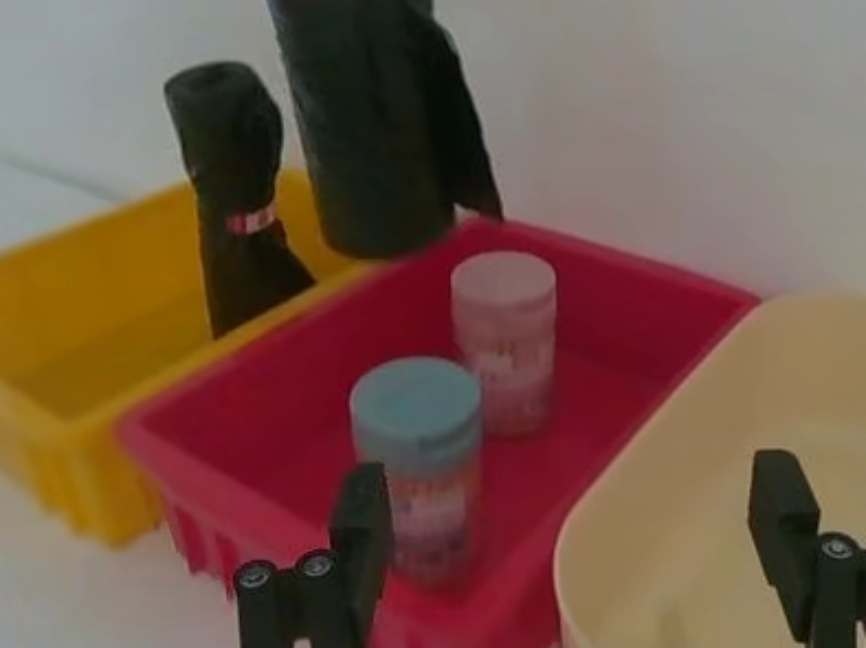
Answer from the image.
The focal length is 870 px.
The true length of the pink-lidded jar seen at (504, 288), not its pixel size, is 9 centimeters.
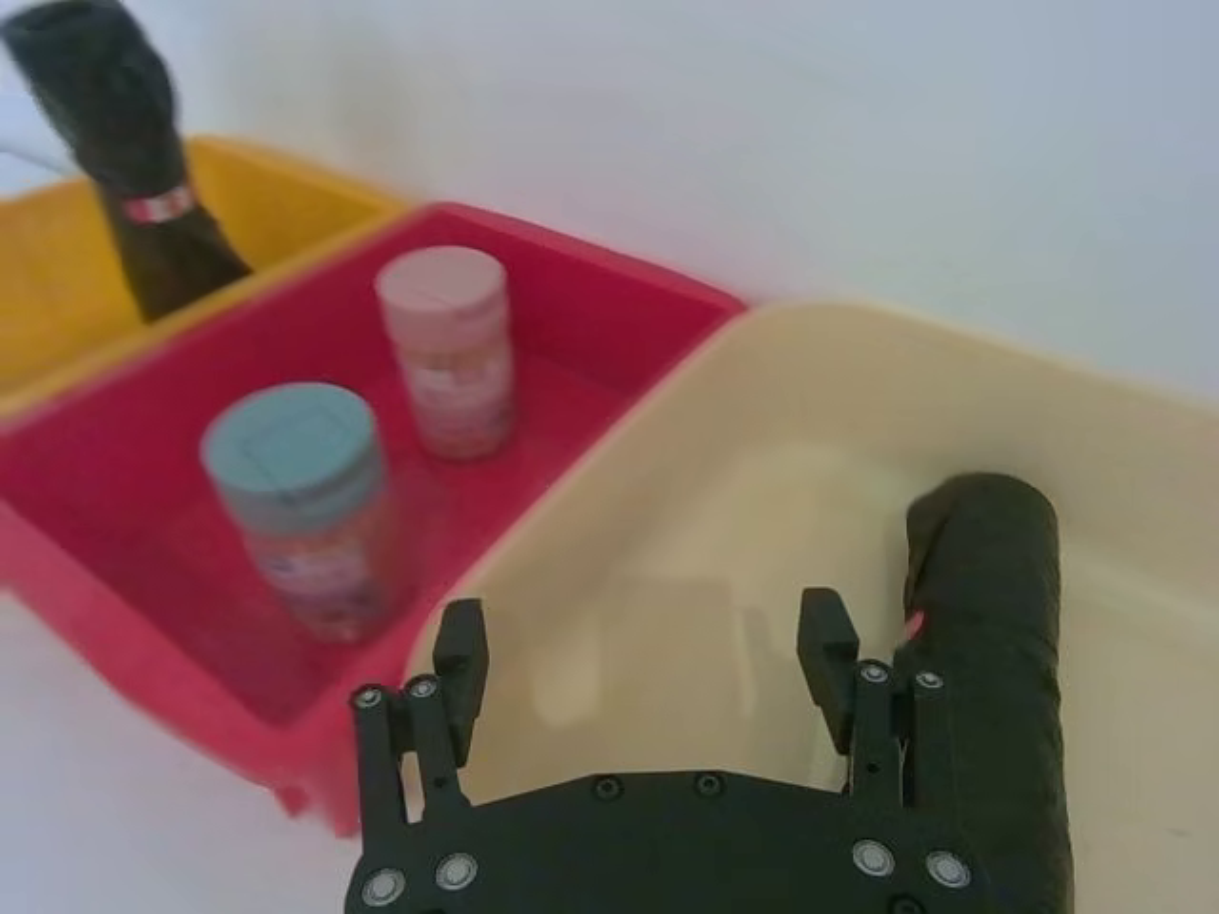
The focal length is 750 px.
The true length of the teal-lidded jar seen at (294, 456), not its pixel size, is 9 centimeters.
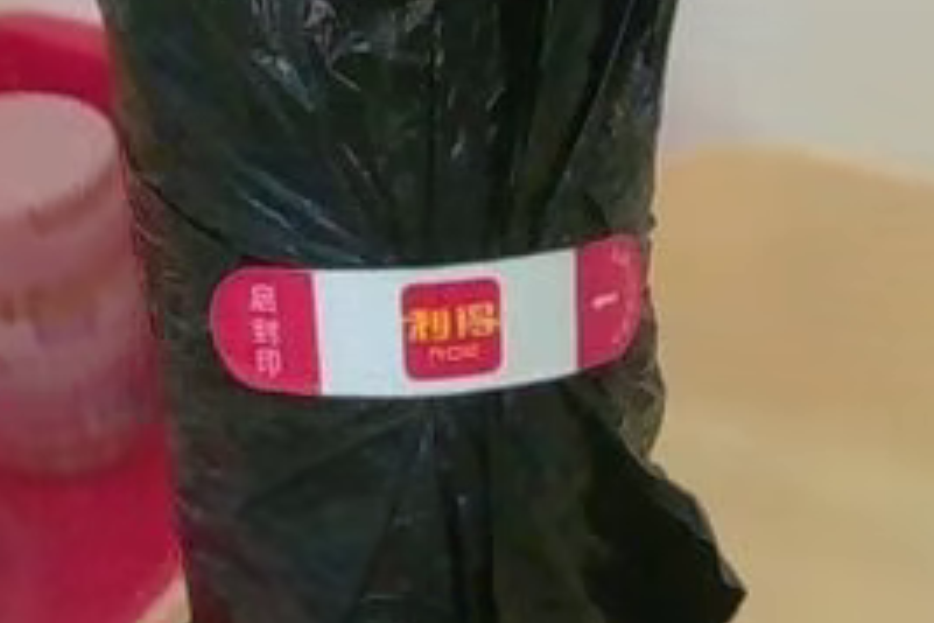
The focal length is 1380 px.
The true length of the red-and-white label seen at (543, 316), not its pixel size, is 3 centimeters.
